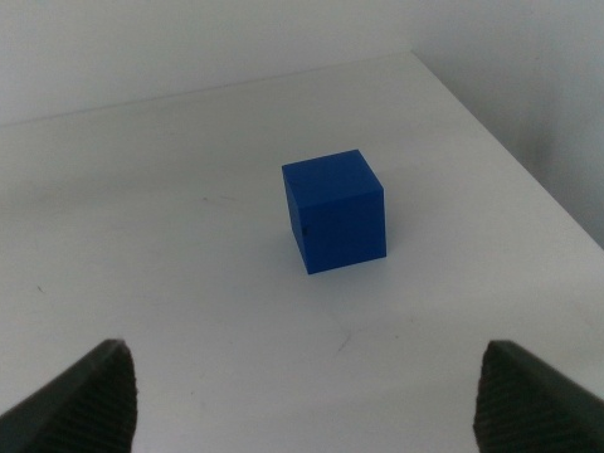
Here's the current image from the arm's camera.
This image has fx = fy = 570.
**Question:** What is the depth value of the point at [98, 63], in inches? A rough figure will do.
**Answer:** 23

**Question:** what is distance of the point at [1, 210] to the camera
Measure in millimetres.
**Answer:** 463

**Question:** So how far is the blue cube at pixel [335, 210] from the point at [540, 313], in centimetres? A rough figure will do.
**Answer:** 12

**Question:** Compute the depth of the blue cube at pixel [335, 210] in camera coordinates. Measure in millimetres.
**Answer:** 326

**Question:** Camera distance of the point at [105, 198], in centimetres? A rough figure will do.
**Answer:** 46

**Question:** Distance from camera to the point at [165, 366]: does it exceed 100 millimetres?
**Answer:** Yes.

